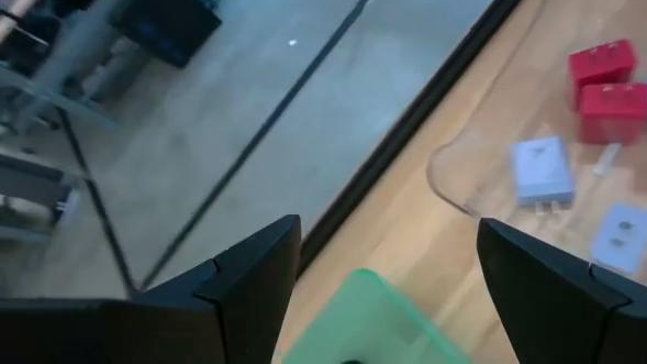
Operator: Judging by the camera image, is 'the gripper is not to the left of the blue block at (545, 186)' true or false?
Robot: false
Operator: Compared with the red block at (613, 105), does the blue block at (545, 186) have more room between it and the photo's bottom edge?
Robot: no
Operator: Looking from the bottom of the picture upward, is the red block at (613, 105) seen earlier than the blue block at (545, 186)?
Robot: no
